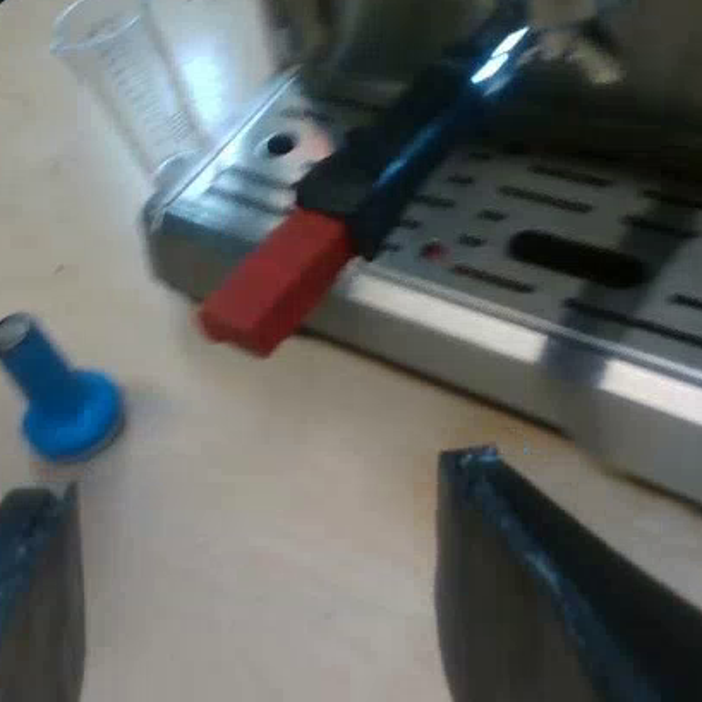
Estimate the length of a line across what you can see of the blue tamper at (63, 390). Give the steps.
Actual size ≈ 7.2 cm
Edges: (35, 319), (90, 456)
Apparent size = √((90 − 35)² + (456 − 319)²) = 148 px
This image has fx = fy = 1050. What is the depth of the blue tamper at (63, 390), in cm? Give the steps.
Depth = focal length × actual size ÷ apparent size = 1050 × 7.2 ÷ 148 = 51.1 cm
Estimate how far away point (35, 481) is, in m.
0.50
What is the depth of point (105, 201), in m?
0.63
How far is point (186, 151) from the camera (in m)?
0.59
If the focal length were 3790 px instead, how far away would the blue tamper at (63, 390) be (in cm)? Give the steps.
Depth = focal length × actual size ÷ apparent size = 3790 × 7.2 ÷ 148 = 184.4 cm
